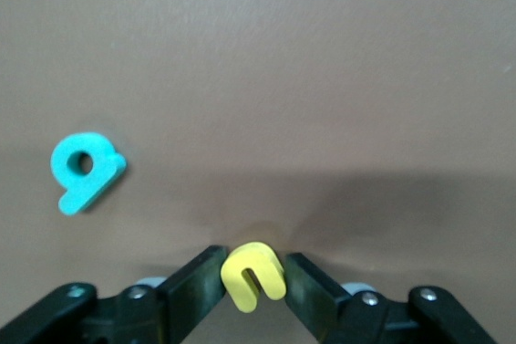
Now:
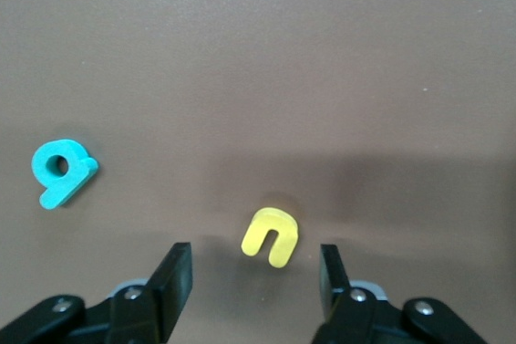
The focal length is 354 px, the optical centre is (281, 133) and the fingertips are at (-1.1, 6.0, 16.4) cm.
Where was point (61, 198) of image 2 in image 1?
[83, 202]
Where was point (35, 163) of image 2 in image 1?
[54, 161]
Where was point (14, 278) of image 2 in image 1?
[25, 296]
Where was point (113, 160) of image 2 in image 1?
[143, 157]
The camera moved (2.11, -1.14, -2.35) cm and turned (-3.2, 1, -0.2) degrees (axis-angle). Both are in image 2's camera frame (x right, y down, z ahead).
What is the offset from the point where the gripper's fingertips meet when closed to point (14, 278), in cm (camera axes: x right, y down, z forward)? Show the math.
In image 1: (25, 296)
Lens distortion: small
Corrected for the turn = (25, 296) rotated by (3.2, -1, 0.2) degrees = (21, 274)
Parallax in x = 21 − 14 = 7 px, too small to triangulate
Depth ≈ 18.4 cm
Right of the camera ≈ -14.1 cm
Down from the camera ≈ 7.6 cm
Offset = (right, down, depth) − fingertips = (-14.1, 7.6, 18.4) − (-1.1, 6.0, 16.4) = (-13.0, 1.6, 2.0) cm
Between the fingers? no
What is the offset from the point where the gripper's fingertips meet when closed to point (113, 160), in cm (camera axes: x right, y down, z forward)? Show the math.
In image 1: (143, 157)
Lens distortion: small
Corrected for the turn = (143, 157) rotated by (3.2, -1, 0.2) degrees = (136, 137)
Parallax in x = 136 − 113 = 23 px
Pixels from centre = 136 − 281 = -145 px
Depth = (focal length × move right − pixels from centre × move ahead) / parallax = (354 × 2.11 − (-145) × (-2.35)) / 23 = (746.94 − 340.75) / 23 = 406.19 / 23 = 17.7 cm
Right of the camera = (x − centre x) × depth / focal length = (113 − 281) × 17.7 / 354 = -8.4 cm
Down from the camera = (y − centre y) × depth / focal length = (160 − 133) × 17.7 / 354 = 1.3 cm
Offset = (right, down, depth) − fingertips = (-8.4, 1.3, 17.7) − (-1.1, 6.0, 16.4) = (-7.3, -4.7, 1.3) cm
Between the fingers? no
